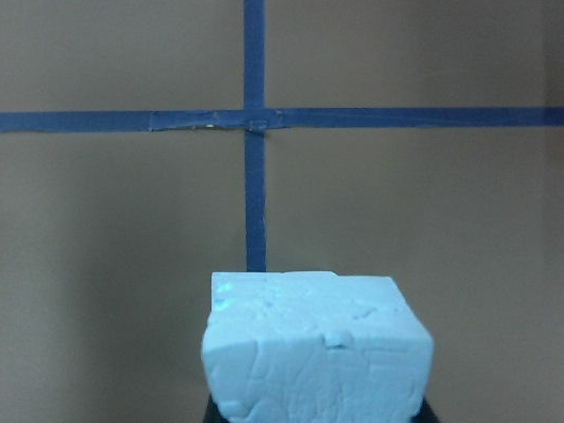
The distance from the camera to the surface at (191, 124) is 24.2 cm.
The direct distance between the surface at (365, 94) and the surface at (191, 124) works out to 8.8 cm.
The surface at (47, 247) is at a depth of 23.9 cm.
distance from the surface at (146, 312) to the surface at (47, 247) is roughly 5.7 cm
The surface at (146, 312) is at a depth of 24.5 cm.
In camera coordinates, the surface at (365, 94) has a depth of 25.0 cm.
